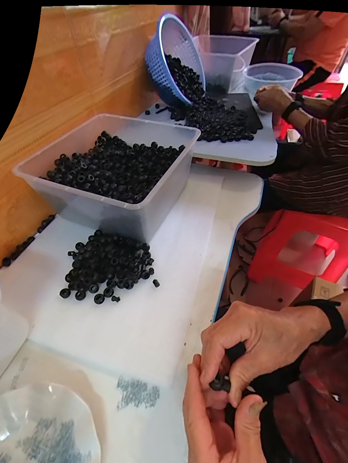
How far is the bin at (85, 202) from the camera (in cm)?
52.1
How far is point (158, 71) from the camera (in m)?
0.732
